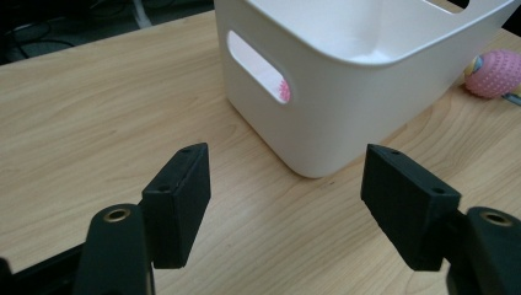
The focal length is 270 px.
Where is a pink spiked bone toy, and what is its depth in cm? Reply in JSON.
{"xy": [493, 73], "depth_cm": 31.8}
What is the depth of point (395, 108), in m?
0.233
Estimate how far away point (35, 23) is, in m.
1.443
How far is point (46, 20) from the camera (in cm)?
145.8
